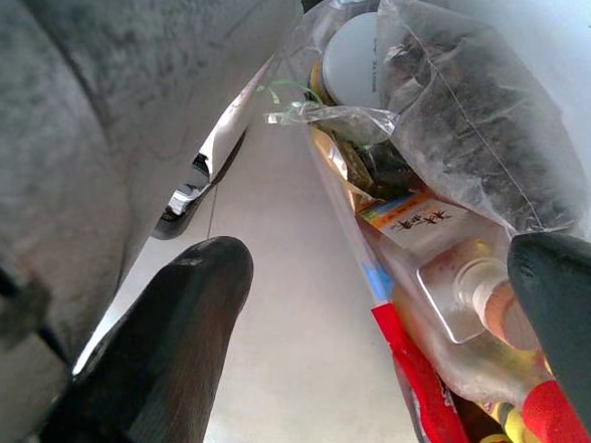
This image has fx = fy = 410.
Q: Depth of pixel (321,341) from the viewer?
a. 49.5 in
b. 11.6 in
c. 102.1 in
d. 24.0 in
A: d.
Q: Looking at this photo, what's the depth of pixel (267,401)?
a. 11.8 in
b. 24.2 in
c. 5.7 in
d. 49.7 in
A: b.
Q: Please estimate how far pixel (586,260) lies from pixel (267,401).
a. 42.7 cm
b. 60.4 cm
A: b.
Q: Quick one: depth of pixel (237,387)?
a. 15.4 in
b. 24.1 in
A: b.
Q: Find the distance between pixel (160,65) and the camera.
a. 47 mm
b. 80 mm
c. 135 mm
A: b.
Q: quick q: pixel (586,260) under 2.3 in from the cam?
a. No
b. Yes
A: a.
